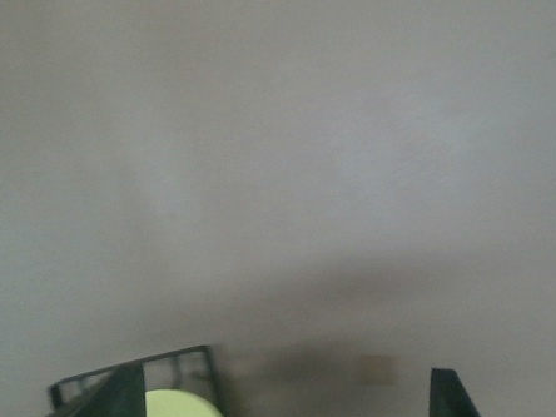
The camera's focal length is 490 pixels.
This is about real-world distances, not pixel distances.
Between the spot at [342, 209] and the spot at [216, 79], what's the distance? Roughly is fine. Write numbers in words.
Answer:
One hundred forty-eight millimetres
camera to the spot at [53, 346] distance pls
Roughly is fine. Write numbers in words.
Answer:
Four hundred nineteen millimetres
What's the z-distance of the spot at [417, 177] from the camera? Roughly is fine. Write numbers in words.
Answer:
Three hundred seventy-two millimetres
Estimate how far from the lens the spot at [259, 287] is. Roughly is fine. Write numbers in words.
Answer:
Three hundred ninety-two millimetres
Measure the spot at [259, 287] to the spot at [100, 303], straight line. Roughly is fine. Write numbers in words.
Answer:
One hundred thirty-three millimetres
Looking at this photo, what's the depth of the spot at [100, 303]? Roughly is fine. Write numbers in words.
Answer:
Four hundred thirteen millimetres
